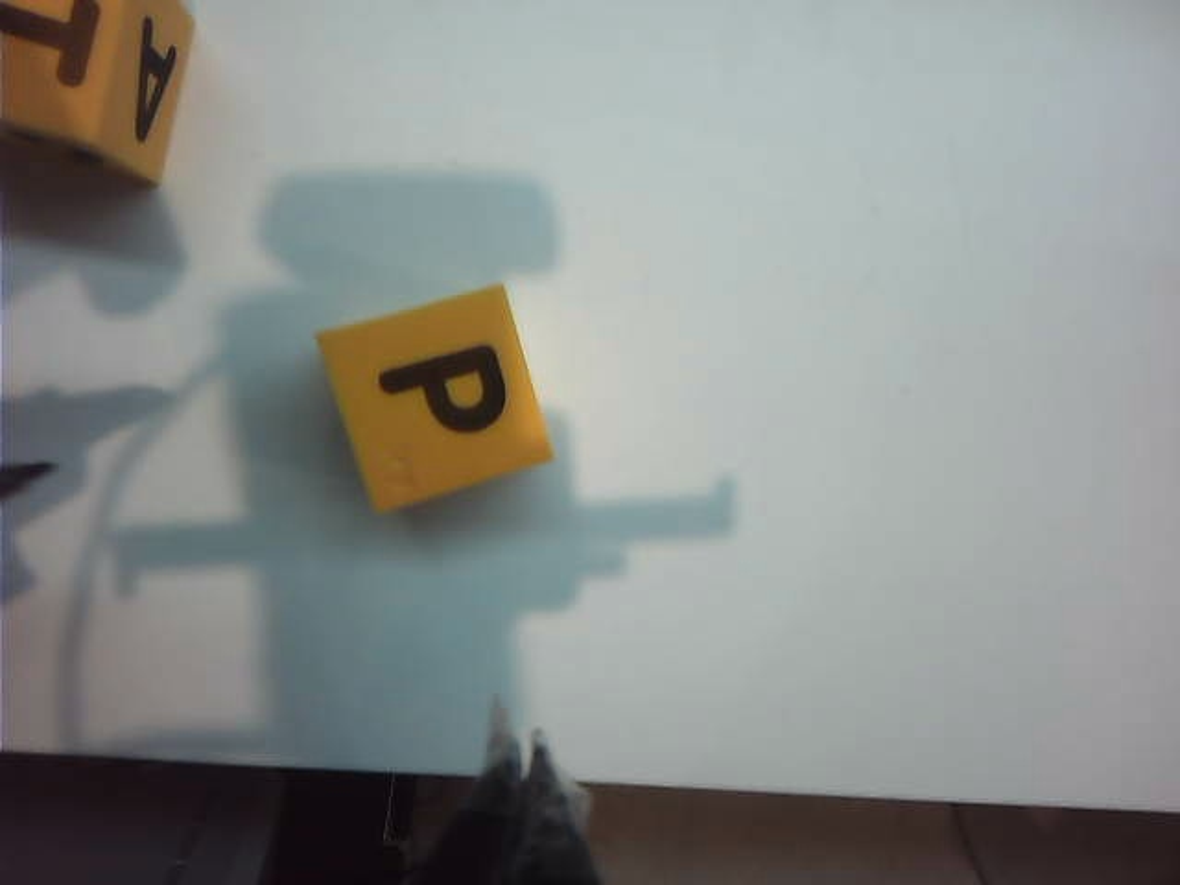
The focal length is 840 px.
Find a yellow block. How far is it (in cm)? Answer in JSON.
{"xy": [432, 388], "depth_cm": 22.2}
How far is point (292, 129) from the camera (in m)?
0.26
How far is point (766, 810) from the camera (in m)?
1.15
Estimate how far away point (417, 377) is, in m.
0.22
